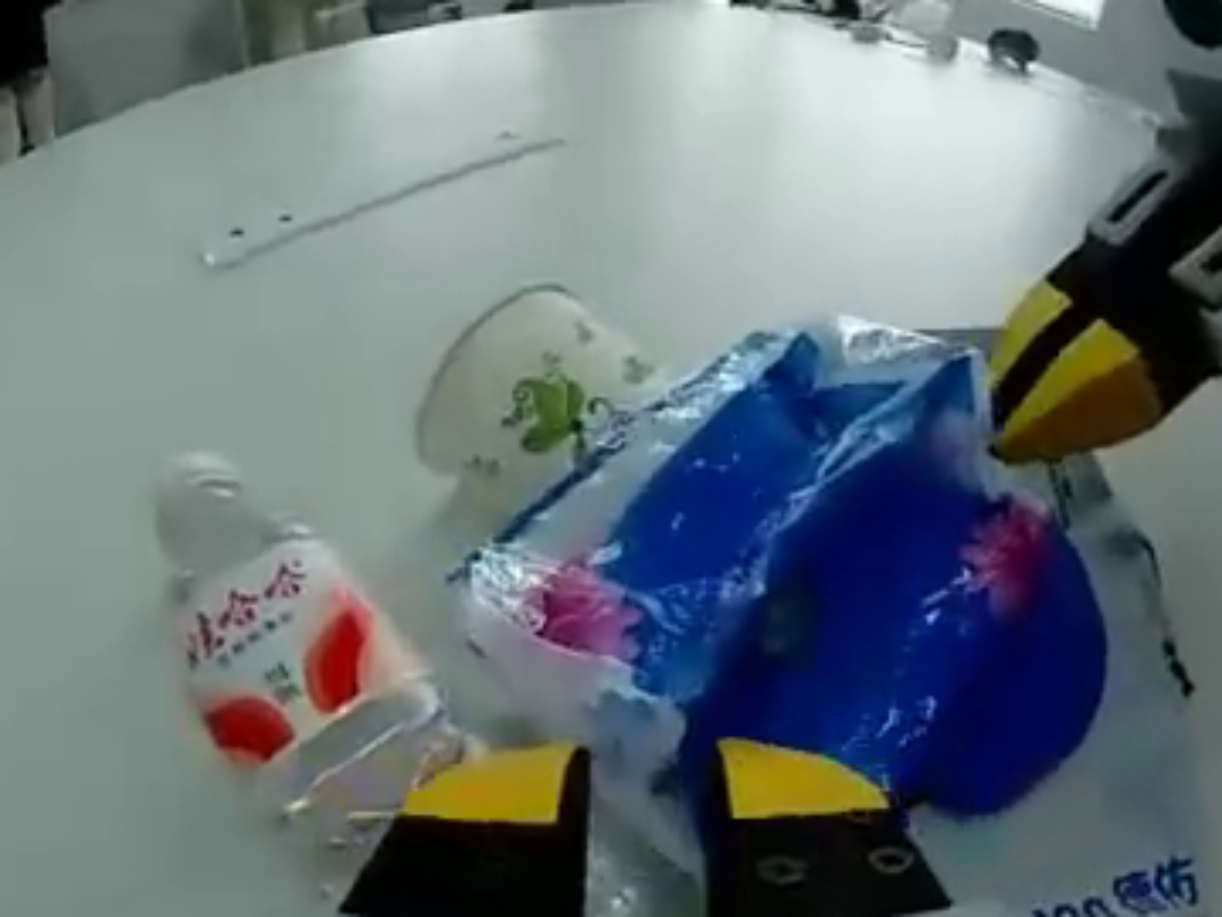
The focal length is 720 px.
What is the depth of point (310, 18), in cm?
264.3
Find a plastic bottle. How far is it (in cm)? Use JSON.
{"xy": [310, 691], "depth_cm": 12.2}
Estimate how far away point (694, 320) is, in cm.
33.2
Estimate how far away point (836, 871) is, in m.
0.07
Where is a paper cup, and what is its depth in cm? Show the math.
Pixel: (531, 385)
Edges: (446, 474), (600, 321)
Apparent size = √((600 − 446)² + (474 − 321)²) = 217 px
Physical size ≈ 6.6 cm
Distance = focal length × physical size / apparent size = 720 × 6.6 / 217 = 21.9 cm
